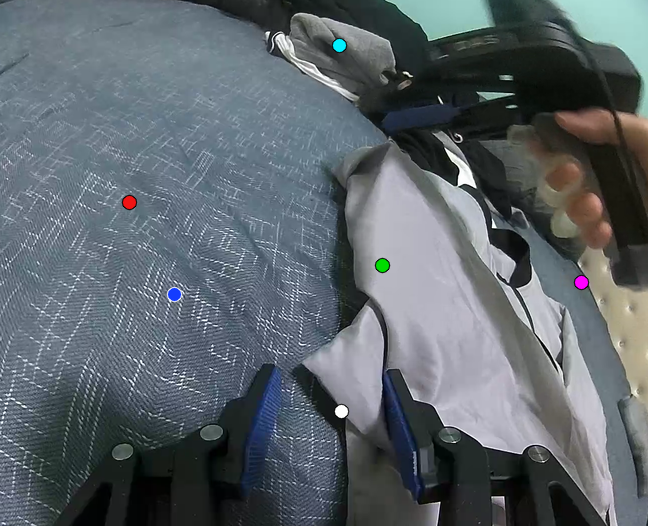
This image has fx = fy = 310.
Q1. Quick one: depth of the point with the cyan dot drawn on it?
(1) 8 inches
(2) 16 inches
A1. (2) 16 inches

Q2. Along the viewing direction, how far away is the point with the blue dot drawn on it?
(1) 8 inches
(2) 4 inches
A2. (2) 4 inches

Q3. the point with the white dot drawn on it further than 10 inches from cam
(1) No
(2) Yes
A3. (1) No

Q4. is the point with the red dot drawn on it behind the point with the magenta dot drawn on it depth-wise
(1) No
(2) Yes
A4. (1) No

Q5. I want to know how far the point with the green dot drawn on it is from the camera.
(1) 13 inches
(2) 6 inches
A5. (2) 6 inches

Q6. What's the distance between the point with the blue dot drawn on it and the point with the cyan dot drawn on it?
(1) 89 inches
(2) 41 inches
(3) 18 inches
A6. (3) 18 inches

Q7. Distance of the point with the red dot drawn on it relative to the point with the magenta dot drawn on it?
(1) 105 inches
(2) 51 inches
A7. (2) 51 inches

